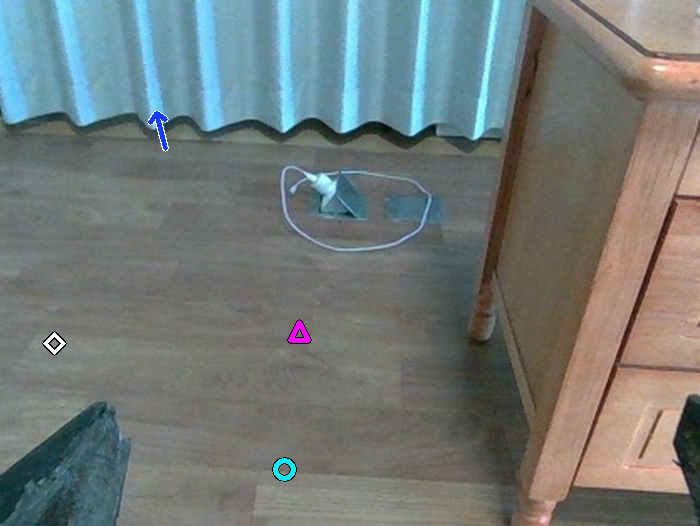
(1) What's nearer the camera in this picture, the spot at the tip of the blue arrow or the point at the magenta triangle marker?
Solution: the point at the magenta triangle marker
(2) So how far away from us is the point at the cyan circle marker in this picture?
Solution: 78.0 cm
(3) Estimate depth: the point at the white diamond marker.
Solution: 95.7 cm
